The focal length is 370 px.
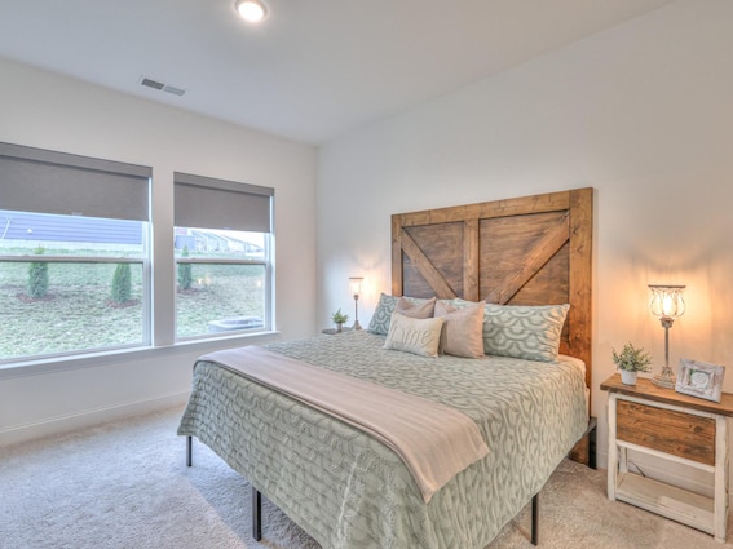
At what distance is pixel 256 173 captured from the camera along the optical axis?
13.4 feet

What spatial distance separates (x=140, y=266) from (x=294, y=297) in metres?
1.67

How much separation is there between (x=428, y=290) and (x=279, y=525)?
85.4 inches

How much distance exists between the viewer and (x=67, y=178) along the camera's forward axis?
2930mm

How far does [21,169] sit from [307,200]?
264cm

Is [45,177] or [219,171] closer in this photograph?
[45,177]

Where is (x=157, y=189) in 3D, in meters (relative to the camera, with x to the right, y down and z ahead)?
(-1.95, -0.79, 3.37)

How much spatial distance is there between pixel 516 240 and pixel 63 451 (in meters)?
3.65

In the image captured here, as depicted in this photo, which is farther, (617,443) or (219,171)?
(219,171)

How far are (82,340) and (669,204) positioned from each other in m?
4.42

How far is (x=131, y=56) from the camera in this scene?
2598 millimetres

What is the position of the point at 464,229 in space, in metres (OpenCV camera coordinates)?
(0.82, -0.38, 3.16)

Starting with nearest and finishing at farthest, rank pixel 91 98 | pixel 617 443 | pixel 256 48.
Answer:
pixel 617 443 < pixel 256 48 < pixel 91 98

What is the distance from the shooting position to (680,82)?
2229mm

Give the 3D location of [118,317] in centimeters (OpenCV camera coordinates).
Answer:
(-225, 39, 327)

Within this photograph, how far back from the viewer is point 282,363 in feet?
7.22

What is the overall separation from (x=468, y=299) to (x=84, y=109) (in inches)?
139

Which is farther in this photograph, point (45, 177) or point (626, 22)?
point (45, 177)

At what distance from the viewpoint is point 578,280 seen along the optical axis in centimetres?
258

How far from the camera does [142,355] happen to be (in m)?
3.29

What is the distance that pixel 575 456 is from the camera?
255cm

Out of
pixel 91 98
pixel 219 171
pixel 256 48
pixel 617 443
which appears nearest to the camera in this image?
pixel 617 443

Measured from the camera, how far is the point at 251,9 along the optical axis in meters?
2.14
